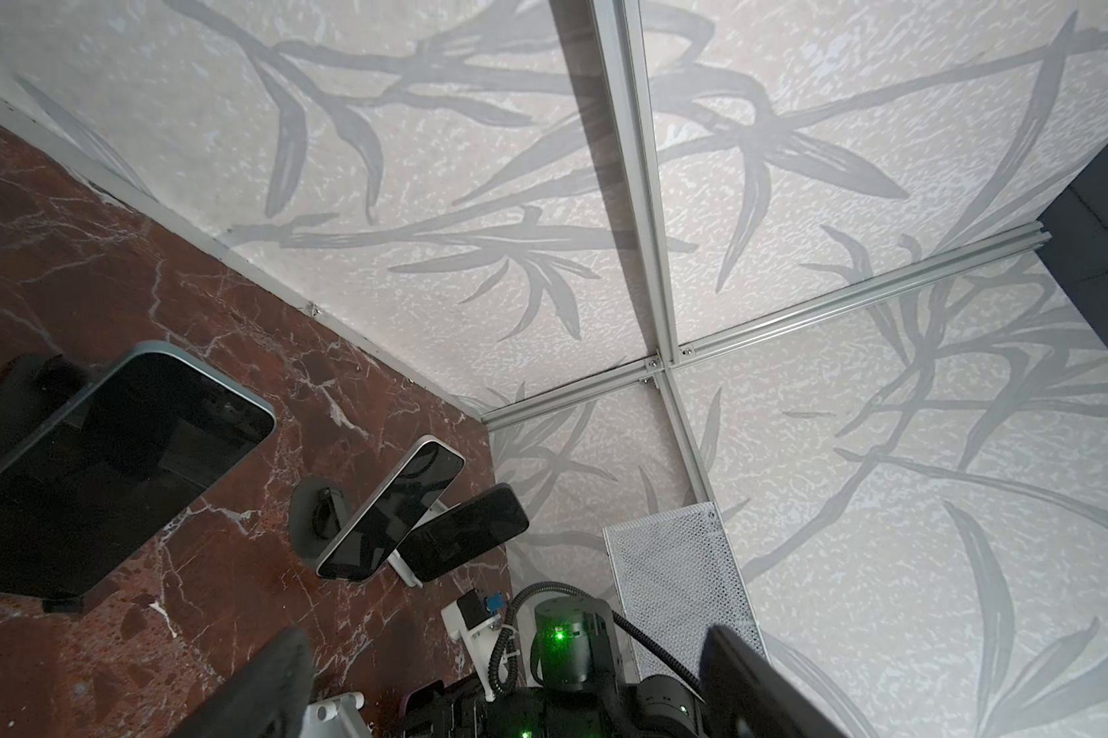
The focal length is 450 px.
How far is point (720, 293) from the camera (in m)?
0.72
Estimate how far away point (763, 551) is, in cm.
72.5
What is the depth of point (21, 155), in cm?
29.1
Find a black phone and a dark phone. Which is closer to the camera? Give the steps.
Black phone: at (466, 532), depth ≈ 51.4 cm
Dark phone: at (355, 553), depth ≈ 39.6 cm
Depths: 39.6 < 51.4
Closer to the camera: dark phone
